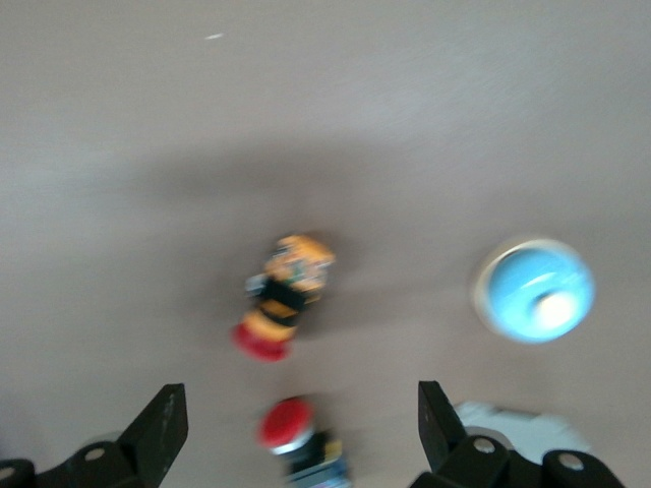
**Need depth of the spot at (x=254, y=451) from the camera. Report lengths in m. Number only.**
0.303

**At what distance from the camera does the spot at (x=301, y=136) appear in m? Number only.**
0.240

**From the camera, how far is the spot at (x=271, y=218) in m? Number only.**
0.254

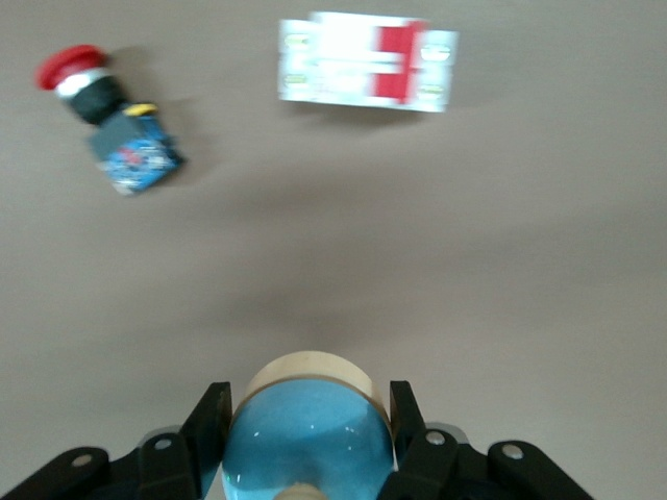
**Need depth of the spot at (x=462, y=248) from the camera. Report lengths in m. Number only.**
0.263

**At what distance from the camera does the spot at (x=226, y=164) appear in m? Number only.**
0.252

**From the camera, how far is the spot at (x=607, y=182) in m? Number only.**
0.243

